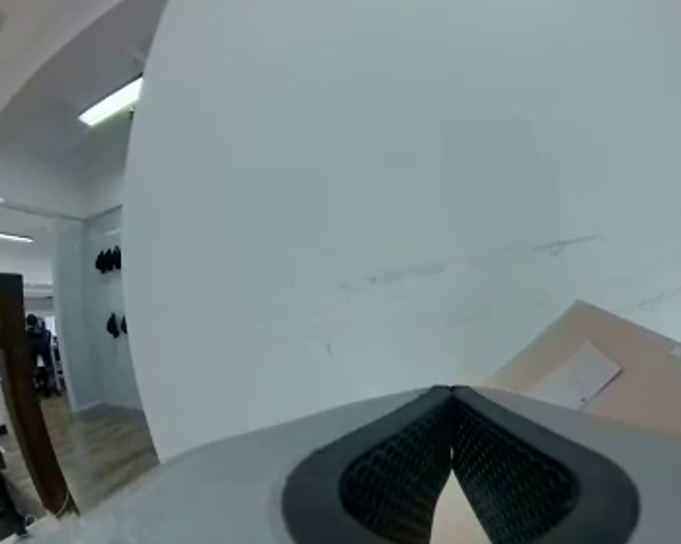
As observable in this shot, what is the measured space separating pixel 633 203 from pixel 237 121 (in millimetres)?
880

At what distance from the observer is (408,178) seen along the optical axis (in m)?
0.523

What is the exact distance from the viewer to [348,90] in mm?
572

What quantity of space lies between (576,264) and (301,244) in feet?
1.713

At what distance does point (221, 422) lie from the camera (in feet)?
2.065

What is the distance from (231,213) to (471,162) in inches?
19.49

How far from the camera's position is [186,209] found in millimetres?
676

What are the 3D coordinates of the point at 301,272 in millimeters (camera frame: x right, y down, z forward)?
(-73, 0, 577)

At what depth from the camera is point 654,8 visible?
325 mm

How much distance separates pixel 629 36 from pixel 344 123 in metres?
0.781

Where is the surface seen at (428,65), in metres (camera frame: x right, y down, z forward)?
(0.158, -0.441, 0.523)

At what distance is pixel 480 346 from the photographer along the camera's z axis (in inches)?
18.50

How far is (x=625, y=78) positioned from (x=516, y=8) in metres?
0.326

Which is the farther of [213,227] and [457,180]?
[213,227]

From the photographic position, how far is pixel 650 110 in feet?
1.173

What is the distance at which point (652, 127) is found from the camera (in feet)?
1.174

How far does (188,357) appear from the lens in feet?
2.159

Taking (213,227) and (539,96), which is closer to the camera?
(539,96)

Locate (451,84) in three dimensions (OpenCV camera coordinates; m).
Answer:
(0.204, -0.388, 0.506)

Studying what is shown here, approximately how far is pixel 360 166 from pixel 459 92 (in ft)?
0.845

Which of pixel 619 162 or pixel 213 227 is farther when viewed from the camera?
pixel 213 227
